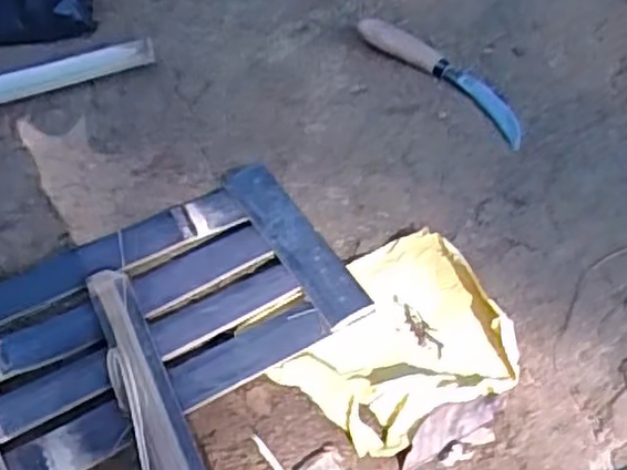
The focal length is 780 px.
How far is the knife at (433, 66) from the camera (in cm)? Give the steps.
Edge pixels: (364, 19), (522, 134)
True size across the view: about 18.3 cm
Size in the image = sqrt((522 - 364)^2 + (134 - 19)^2) = 195 px
Depth = focal length * true size / size in the image = 780 * 18.3 / 195 = 73.2 cm
